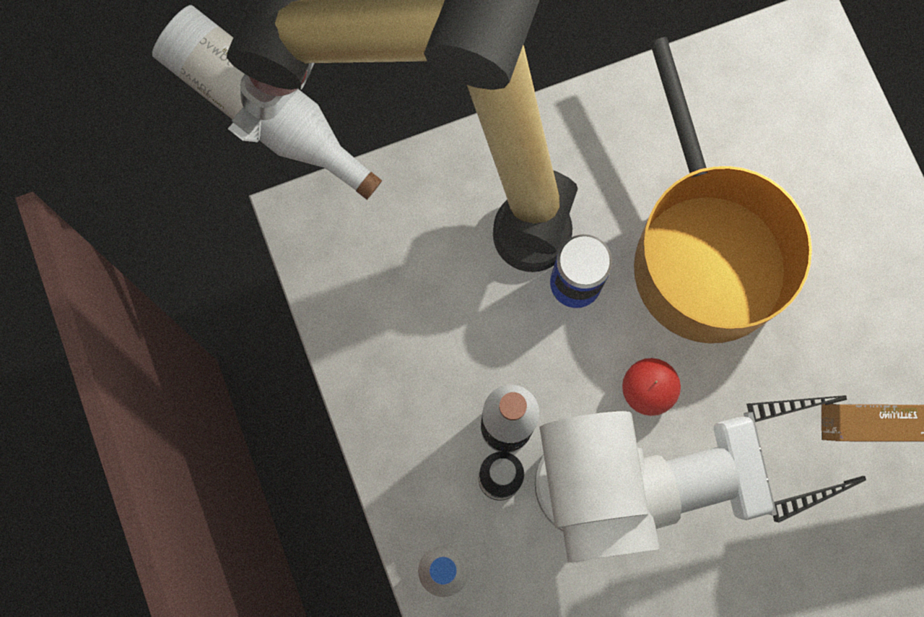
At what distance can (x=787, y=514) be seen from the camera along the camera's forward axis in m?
1.405

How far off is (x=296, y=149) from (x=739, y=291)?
586mm

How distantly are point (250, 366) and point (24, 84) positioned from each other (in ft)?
2.486

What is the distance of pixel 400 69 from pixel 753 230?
3.872 ft

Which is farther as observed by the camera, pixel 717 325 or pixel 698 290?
pixel 698 290

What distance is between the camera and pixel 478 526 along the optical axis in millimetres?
1578

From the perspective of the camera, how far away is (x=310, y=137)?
1.500 meters

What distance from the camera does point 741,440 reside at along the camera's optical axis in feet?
4.551

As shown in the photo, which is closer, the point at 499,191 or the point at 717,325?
the point at 717,325

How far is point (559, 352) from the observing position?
162.3 centimetres

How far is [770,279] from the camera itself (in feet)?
5.379

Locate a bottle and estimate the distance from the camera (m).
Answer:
[220,84], 1.487 m

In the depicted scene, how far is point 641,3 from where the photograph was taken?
2.679 m

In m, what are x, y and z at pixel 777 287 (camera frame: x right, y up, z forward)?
(0.401, 0.026, 1.637)

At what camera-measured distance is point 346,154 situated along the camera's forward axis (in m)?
1.521

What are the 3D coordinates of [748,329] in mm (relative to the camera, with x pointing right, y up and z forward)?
(343, -25, 1540)

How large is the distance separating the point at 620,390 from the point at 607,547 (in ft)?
1.100

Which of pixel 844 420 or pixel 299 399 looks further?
pixel 299 399
